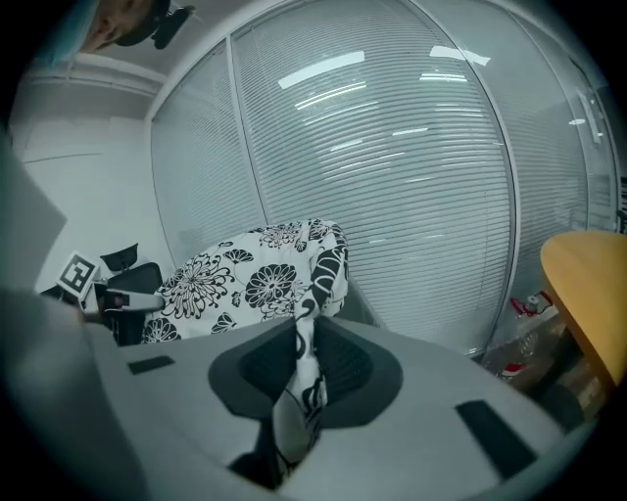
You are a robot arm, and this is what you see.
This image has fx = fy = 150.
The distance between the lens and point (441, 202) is forty centimetres.
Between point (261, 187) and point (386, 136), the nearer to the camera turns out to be point (386, 136).
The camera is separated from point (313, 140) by forty-one centimetres.
